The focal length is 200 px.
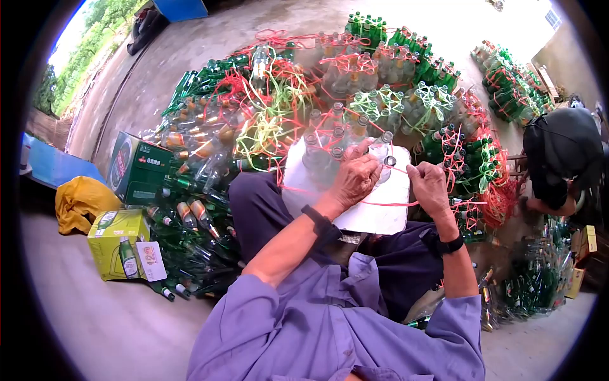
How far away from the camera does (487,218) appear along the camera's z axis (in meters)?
0.799

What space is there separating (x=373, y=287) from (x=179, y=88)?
1.625 m

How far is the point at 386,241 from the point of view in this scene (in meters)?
0.670

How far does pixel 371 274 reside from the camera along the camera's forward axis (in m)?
0.456

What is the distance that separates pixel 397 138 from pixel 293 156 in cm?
58.6

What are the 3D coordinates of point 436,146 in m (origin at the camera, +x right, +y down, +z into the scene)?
(0.516, -0.190, 0.720)

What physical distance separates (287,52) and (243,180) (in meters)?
1.033

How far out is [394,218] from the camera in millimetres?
648

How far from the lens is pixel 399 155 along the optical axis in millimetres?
650

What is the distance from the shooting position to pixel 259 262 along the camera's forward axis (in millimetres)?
326

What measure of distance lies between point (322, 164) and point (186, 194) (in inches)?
27.33

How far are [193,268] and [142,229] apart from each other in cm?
29.7

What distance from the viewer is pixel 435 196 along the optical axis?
30.6cm

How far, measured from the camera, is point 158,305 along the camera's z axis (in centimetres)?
48.1

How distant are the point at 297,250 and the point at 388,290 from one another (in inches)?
10.57

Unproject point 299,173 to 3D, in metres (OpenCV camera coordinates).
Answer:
(-0.064, -0.060, 0.678)

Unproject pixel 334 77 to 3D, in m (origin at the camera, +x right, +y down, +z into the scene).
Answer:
(0.078, -0.532, 0.808)

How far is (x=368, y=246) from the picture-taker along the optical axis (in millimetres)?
776
